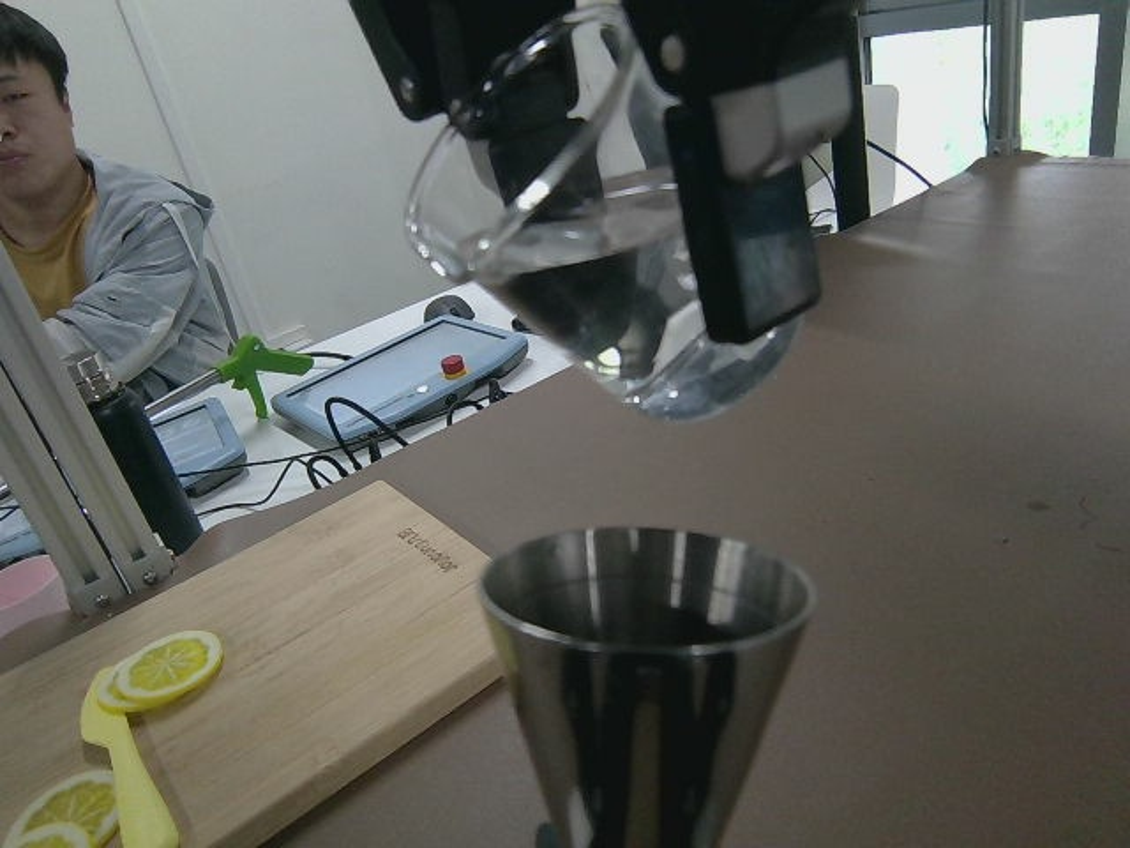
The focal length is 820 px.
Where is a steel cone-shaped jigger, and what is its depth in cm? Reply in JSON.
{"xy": [622, 737], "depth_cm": 10.5}
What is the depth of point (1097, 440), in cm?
52.7
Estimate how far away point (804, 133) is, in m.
0.115
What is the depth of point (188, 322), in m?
1.222
